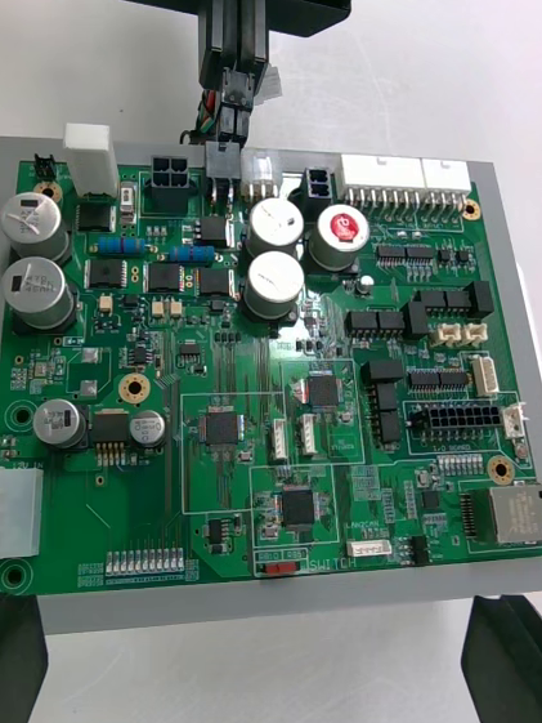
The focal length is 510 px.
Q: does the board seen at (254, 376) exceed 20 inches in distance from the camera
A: No
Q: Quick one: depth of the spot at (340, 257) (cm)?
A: 16.8 centimetres
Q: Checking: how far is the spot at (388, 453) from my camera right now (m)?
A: 0.164 metres
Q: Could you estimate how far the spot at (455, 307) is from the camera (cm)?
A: 17.9 centimetres
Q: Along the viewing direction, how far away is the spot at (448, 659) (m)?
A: 0.299 metres
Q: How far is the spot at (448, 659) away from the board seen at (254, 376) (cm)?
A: 24.6 centimetres
